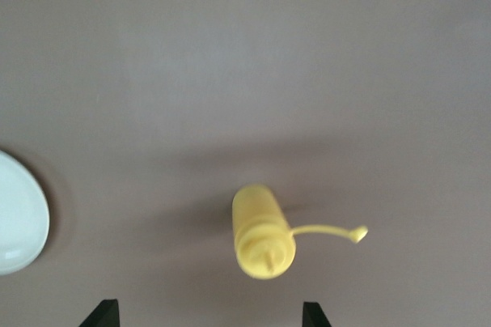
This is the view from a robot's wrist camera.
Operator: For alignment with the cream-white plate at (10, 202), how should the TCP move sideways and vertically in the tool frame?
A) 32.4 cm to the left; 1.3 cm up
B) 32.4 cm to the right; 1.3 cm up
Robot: A
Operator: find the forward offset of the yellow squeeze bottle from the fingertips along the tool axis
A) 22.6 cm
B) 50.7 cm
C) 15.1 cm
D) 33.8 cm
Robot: C
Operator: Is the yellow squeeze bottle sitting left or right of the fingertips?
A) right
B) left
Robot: A
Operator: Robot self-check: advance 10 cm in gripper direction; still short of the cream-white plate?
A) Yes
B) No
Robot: A
